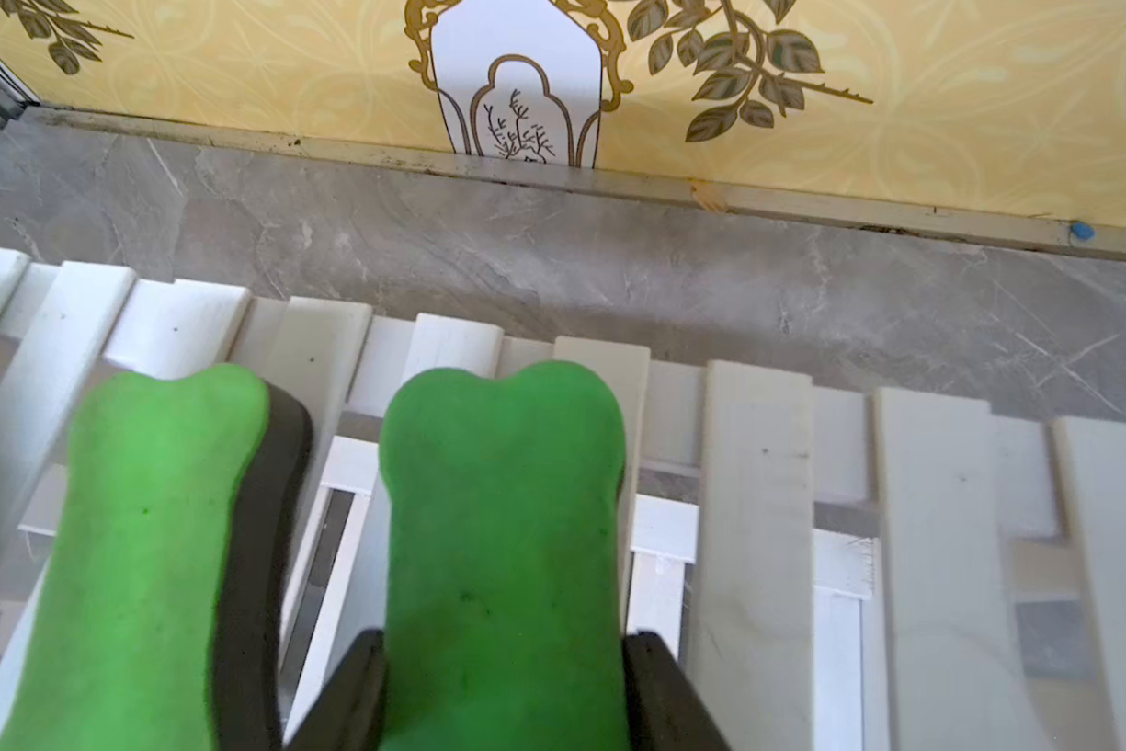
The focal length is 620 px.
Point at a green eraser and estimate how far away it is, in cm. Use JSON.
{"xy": [139, 745], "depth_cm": 9.0}
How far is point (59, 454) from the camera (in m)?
0.136
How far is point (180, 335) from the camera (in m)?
0.142
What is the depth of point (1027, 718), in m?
0.097
